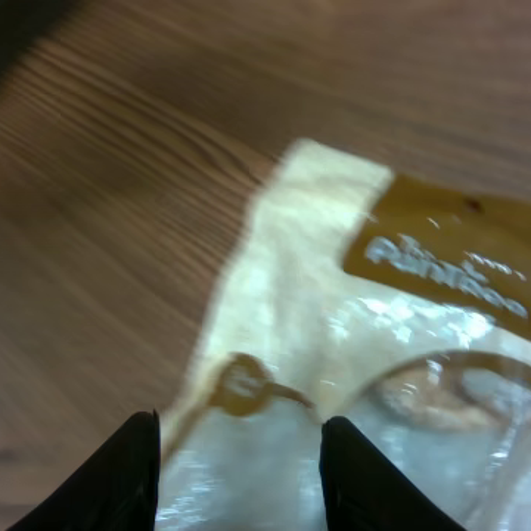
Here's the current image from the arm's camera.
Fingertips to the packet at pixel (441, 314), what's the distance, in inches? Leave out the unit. 3.6
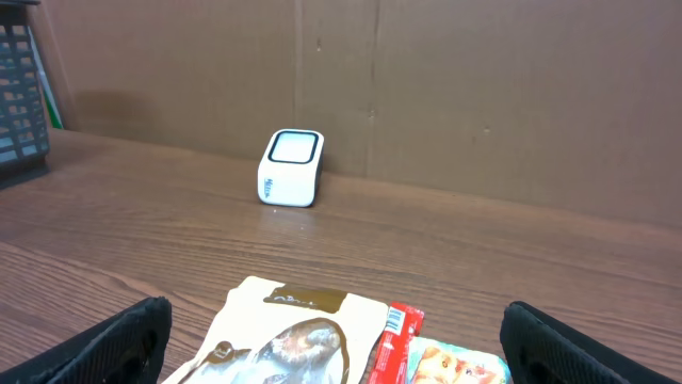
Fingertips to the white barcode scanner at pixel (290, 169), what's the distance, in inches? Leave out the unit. 17.1
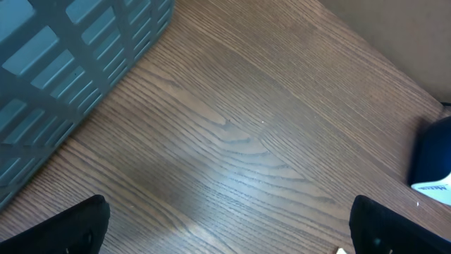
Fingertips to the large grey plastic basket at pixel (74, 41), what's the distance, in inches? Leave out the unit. 4.8
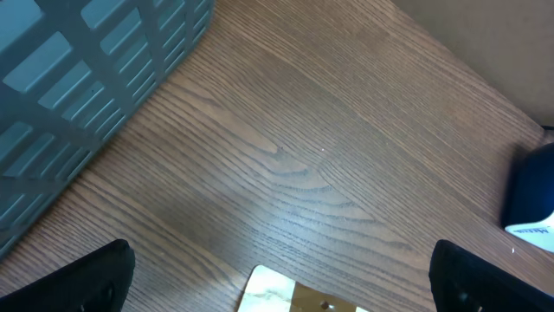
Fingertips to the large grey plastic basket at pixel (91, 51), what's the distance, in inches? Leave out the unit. 4.8
